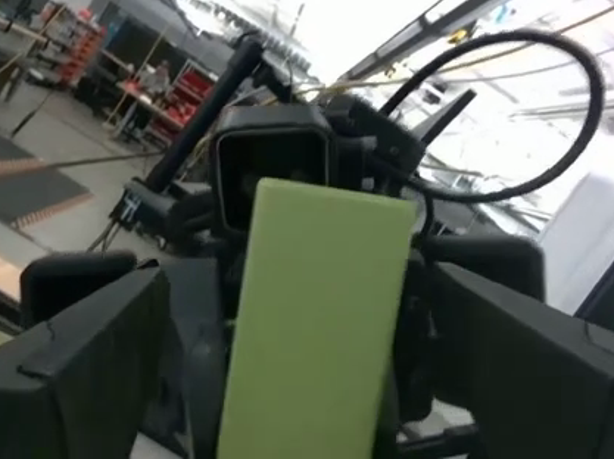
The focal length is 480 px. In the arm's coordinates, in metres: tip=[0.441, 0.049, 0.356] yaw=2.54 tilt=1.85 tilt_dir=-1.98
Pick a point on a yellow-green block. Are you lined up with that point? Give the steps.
Yellow-green block: at (332, 236)
Spot straight below the gripper: (223, 402)
Offset right in the image ≈ -0.004 m
Offset up in the image ≈ -0.024 m (measured parallel to the ground, though from here the point appears above the landing spot)
Image right, in the arm's axes = (cos(yaw), sin(yaw)) = (cos(2.54), sin(2.54)) = (-0.824, 0.566)
Image up, in the arm's axes = (-sin(yaw), cos(yaw)) = (-0.566, -0.824)
Move = offset right × image right + offset up × image up = -0.004 × (-0.824, 0.566) + (-0.024) × (-0.566, -0.824) = (0.017, 0.018) m
New position = tip + move = (0.441, 0.049) + (0.017, 0.018) = (0.458, 0.067) m
Length of the move = √(0.017² + 0.018²) = 0.025 m
Lined up (within 0.02 m)? 0.025 ≥ 0.02, so no
